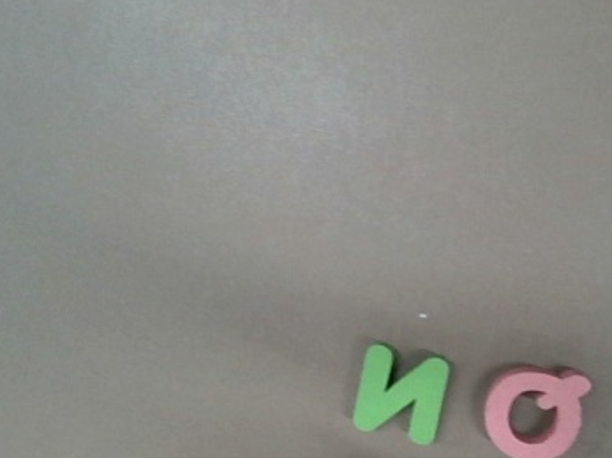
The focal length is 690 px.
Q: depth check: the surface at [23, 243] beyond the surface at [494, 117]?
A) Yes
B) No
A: A
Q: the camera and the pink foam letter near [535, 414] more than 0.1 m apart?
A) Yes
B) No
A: A
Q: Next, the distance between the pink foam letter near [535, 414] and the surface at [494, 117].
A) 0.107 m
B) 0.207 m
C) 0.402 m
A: A
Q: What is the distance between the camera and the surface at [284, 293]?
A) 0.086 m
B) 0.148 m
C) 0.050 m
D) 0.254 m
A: D
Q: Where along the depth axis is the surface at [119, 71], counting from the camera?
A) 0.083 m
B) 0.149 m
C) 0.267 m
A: C
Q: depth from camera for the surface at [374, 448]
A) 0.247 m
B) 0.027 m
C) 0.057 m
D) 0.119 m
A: A
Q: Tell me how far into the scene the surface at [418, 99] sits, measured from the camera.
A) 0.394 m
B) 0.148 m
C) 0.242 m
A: C
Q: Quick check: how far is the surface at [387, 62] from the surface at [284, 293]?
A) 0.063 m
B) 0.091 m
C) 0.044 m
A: B
